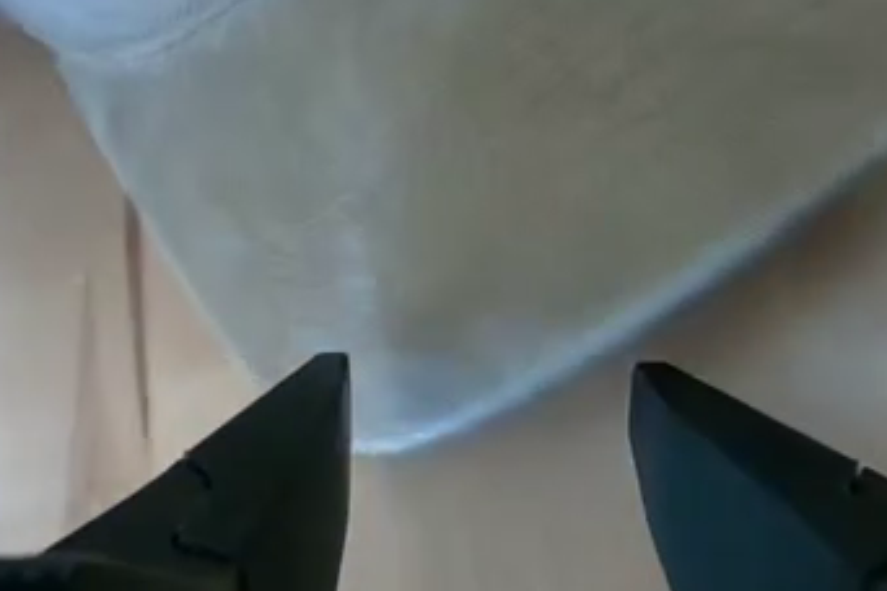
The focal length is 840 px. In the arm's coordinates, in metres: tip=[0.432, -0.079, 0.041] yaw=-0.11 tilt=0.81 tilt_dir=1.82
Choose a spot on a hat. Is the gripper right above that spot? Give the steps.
Hat: pixel (496, 29)
Going straight down, the gripper lands at: (547, 430)
Error right in the picture ≈ -0.001 m
Error up in the picture ≈ 0.063 m
Picture right, in the arm's axes = (cos(yaw), sin(yaw)) = (cos(-0.11), sin(-0.11)) = (0.994, -0.110)
Picture up, in the arm's axes = (-sin(yaw), cos(yaw)) = (0.110, 0.994)
Move = error right × picture right + error up × picture up = -0.001 × (0.994, -0.110) + 0.063 × (0.110, 0.994) = (0.006, 0.063) m
New position = tip + move = (0.432, -0.079) + (0.006, 0.063) = (0.438, -0.016) m
Distance to move = √(0.006² + 0.063²) = 0.063 m
Lined up (within 0.02 m)? 0.063 ≥ 0.02, so no
